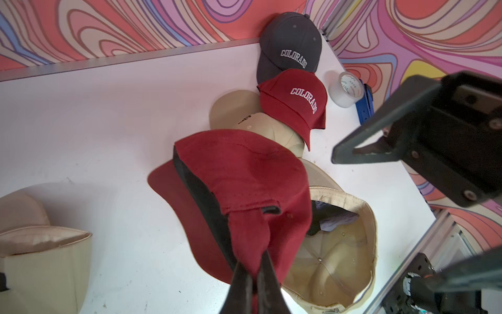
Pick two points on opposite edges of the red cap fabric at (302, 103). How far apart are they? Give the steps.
Physical span ≈ 19.2 cm
Edge pixels: (272, 78), (325, 123)
Span in the image = √((325 − 272)² + (123 − 78)²) = 70 px
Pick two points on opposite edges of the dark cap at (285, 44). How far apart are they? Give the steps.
Physical span ≈ 16.5 cm
Edge pixels: (261, 50), (320, 37)
Span in the image = √((320 − 261)² + (50 − 37)²) = 60 px
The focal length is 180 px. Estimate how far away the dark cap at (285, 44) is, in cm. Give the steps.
Depth = focal length × physical span / span in the image = 180 × 16.5 / 60 = 49.5 cm
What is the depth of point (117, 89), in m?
0.374
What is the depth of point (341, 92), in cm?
54.6
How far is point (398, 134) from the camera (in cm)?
14.9
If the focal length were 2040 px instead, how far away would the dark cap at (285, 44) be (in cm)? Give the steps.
Depth = focal length × physical span / span in the image = 2040 × 16.5 / 60 = 561.0 cm
